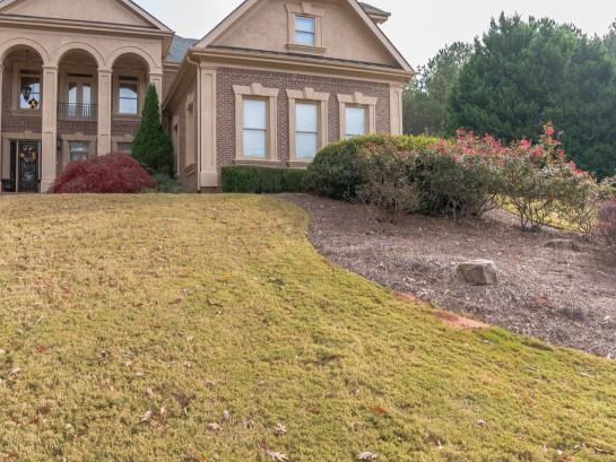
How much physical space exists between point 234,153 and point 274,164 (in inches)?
49.6

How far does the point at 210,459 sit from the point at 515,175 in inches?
348

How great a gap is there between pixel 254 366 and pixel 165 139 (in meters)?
13.8

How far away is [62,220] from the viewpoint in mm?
8164

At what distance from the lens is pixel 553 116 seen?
26.3 metres

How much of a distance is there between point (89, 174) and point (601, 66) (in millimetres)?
25878

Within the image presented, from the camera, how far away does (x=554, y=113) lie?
2625 centimetres

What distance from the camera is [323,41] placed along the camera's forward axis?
15.6 m

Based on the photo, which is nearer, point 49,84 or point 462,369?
point 462,369

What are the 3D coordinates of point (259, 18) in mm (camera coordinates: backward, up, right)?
(-14801, 6630, -1574)

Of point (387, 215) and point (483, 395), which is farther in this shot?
point (387, 215)

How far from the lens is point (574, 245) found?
959 centimetres

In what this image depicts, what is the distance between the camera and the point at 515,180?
1023cm

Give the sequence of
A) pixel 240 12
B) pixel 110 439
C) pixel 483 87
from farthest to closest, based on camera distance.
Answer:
pixel 483 87 > pixel 240 12 > pixel 110 439

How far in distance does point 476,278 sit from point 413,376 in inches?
108

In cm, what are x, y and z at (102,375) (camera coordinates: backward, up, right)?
(-376, -115, -166)

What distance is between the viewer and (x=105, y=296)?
5.19 metres

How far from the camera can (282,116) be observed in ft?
48.7

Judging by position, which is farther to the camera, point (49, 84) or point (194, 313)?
point (49, 84)

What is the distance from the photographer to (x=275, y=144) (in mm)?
14694

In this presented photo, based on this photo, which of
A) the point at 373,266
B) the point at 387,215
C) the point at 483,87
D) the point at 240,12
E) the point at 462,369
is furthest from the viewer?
the point at 483,87

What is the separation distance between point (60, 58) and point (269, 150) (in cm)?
942

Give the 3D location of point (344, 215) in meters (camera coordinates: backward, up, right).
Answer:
(-10.21, 0.35, 0.66)
